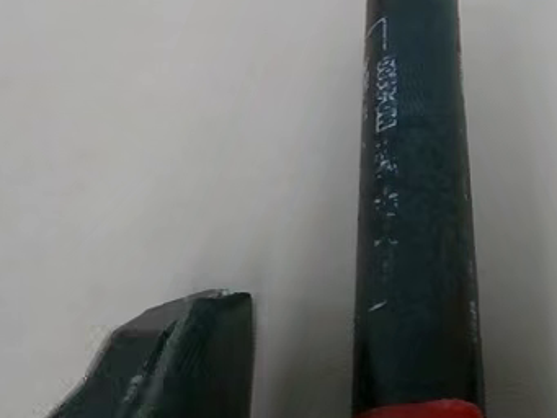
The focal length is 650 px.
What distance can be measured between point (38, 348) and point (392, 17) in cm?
7.8

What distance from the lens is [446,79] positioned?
0.339ft

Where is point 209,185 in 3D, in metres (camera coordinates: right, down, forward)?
(-0.012, -0.004, 0.121)

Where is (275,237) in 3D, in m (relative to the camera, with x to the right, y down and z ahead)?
(0.000, 0.005, 0.113)

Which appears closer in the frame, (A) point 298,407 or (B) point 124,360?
(B) point 124,360

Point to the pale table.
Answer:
(46, 69)

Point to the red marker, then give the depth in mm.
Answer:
(417, 345), 78 mm

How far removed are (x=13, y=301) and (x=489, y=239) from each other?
0.08 m

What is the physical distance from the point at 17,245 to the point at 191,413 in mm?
64

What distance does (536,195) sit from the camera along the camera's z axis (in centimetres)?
10.9

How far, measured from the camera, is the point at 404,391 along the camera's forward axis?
0.246 ft

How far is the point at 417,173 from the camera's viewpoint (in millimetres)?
92

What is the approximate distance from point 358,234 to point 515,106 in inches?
1.76

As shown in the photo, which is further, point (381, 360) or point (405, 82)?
point (405, 82)

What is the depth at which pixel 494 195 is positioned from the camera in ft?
0.36

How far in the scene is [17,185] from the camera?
12.8cm

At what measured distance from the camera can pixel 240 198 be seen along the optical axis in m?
0.12

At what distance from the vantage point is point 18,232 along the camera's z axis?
0.398ft
